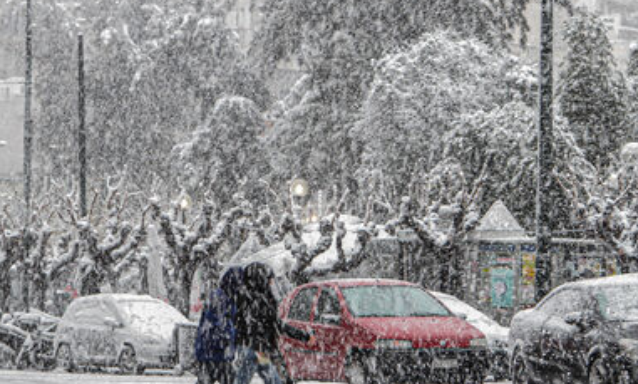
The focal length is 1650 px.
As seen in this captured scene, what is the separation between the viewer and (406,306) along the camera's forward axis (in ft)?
70.4

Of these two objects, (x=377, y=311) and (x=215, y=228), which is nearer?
(x=377, y=311)

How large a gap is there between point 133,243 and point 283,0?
44.8 ft

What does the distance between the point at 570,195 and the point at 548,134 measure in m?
6.92

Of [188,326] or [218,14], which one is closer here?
[188,326]

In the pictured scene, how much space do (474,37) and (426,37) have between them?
338 centimetres

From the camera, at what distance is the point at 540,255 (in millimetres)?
26828

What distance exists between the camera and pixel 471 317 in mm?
26388

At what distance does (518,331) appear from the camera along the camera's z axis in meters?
20.2

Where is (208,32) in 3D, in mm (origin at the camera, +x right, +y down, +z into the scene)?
(-4260, -6128, 63599)

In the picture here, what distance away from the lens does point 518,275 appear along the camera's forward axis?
32317 millimetres

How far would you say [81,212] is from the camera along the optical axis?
139ft

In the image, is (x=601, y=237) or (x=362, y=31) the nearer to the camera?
(x=601, y=237)

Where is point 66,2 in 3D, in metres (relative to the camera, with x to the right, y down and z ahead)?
(-12.17, -9.10, 79.39)

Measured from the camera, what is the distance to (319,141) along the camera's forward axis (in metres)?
51.9

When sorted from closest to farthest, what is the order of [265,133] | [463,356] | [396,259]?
1. [463,356]
2. [396,259]
3. [265,133]

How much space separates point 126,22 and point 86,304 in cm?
3804

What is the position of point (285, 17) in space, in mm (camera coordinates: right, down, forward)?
(-1049, -5447, 51669)

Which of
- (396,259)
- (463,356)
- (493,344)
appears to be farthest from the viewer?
(396,259)

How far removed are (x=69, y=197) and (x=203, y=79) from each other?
76.2 feet

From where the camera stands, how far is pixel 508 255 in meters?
32.6

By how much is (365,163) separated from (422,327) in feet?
89.4

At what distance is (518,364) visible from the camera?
64.7 ft
